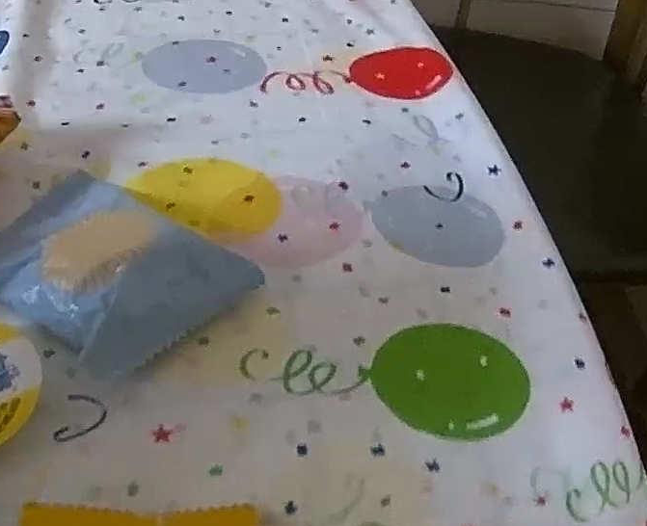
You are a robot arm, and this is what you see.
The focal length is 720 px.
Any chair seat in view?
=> Yes.
